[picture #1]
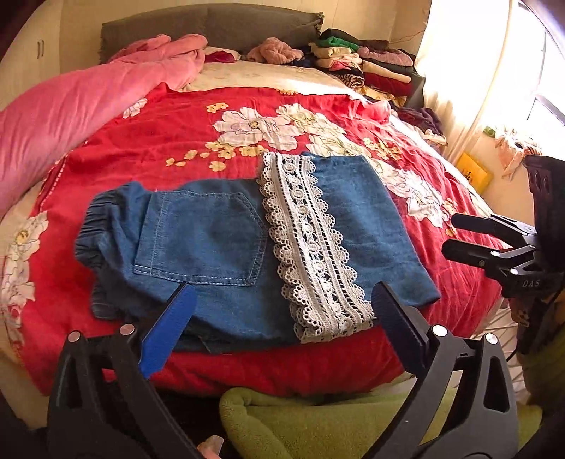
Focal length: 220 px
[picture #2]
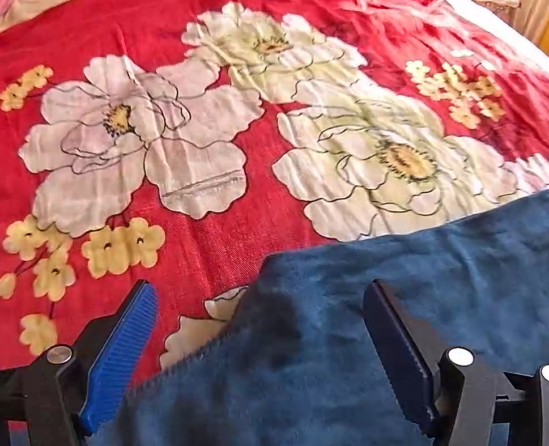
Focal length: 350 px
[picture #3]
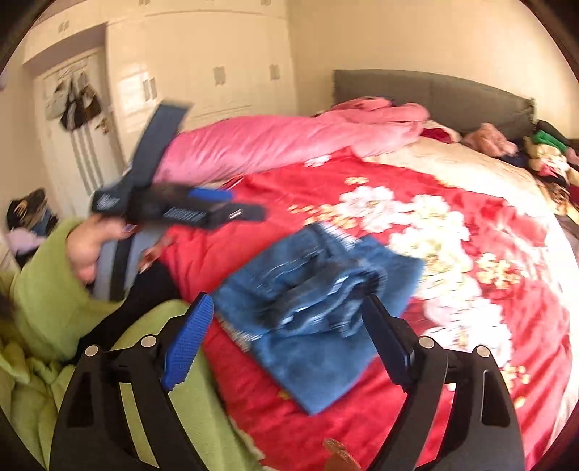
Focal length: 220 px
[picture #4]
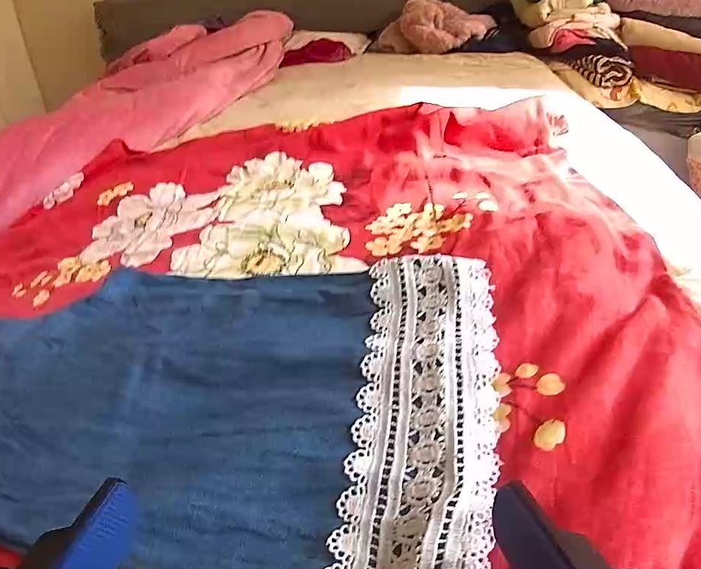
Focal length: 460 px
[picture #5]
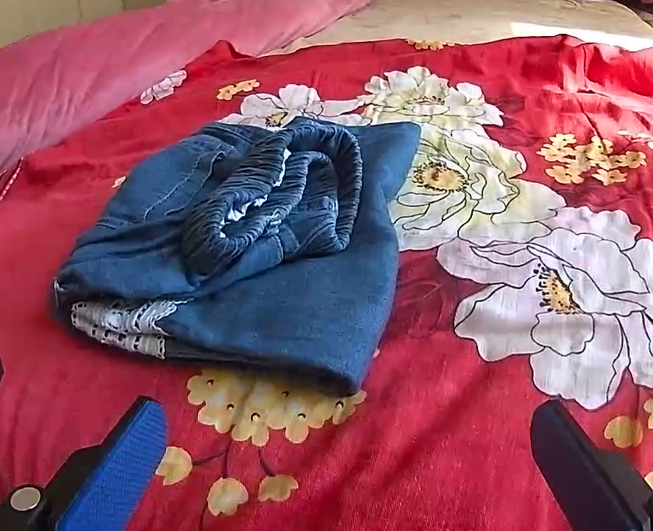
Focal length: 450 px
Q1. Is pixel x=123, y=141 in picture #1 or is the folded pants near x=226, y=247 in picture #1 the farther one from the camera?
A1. Pixel x=123, y=141 in picture #1.

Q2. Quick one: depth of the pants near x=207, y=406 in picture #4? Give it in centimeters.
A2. 23.6 centimetres.

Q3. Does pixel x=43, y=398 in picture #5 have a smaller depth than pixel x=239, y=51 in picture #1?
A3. Yes.

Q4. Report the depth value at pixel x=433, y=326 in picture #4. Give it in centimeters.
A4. 24.7 centimetres.

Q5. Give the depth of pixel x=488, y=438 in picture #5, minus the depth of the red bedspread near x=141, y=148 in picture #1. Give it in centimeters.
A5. -12.0 centimetres.

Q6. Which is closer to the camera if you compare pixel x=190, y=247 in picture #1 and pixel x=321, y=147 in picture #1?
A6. Pixel x=190, y=247 in picture #1.

